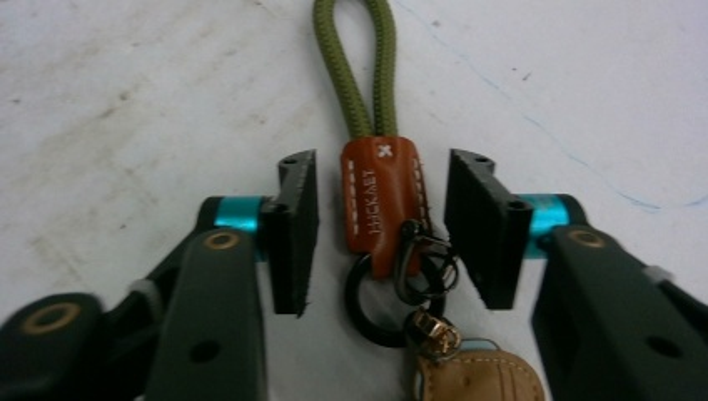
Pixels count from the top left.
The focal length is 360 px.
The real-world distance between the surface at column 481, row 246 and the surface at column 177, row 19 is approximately 11.8 centimetres.
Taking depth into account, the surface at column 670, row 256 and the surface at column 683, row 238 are 0.9 centimetres apart.
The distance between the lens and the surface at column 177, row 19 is 11.9 centimetres.
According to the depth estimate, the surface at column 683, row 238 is 11.9 centimetres from the camera.
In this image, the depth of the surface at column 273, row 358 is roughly 9.5 centimetres.
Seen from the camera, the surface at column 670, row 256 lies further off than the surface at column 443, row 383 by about 2.5 centimetres.
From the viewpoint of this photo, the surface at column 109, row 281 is 9.3 centimetres away.
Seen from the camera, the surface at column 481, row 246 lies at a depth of 8.1 centimetres.
